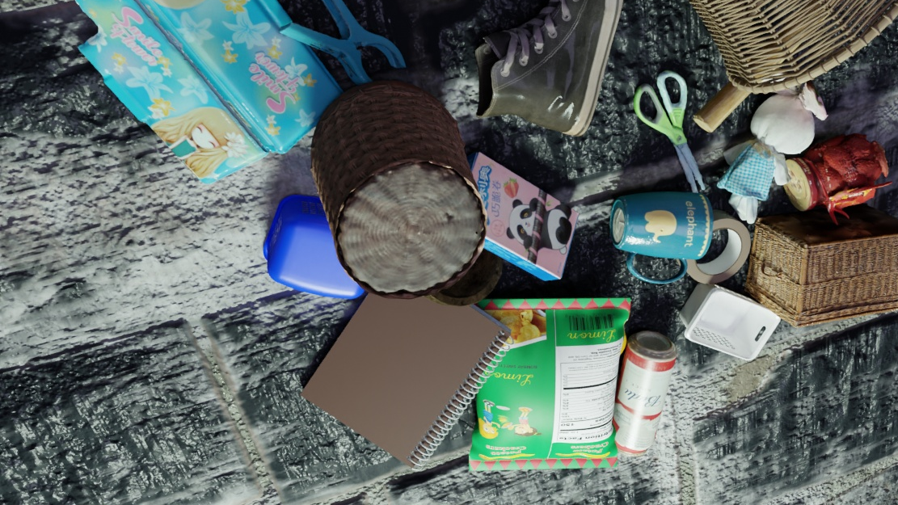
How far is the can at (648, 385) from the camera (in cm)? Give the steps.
Opposite edges: (656, 331), (626, 454)
Real size ≈ 17.1 cm
Size in the image = √((656 - 626)² + (454 - 331)²) = 127 px
Focal length ≈ 740 px
Depth = focal length × real size / size in the image = 740 × 17.1 / 127 = 99.6 cm
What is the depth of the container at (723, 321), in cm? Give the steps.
Opposite edges: (684, 304), (768, 339)
Real size ≈ 12.3 cm
Size in the image = √((768 - 684)² + (339 - 304)²) = 91 px
Depth = focal length × real size / size in the image = 740 × 12.3 / 91 = 100.0 cm
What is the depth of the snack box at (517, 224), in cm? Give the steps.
Opposite edges: (469, 160), (576, 225)
Real size ≈ 14.1 cm
Size in the image = √((576 - 469)² + (225 - 160)²) = 125 px
Depth = focal length × real size / size in the image = 740 × 14.1 / 125 = 83.5 cm
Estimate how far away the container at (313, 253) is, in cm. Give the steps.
Opposite edges: (293, 194), (344, 299)
Real size ≈ 12.5 cm
Size in the image = √((344 - 293)² + (299 - 194)²) = 117 px
Depth = focal length × real size / size in the image = 740 × 12.5 / 117 = 79.1 cm
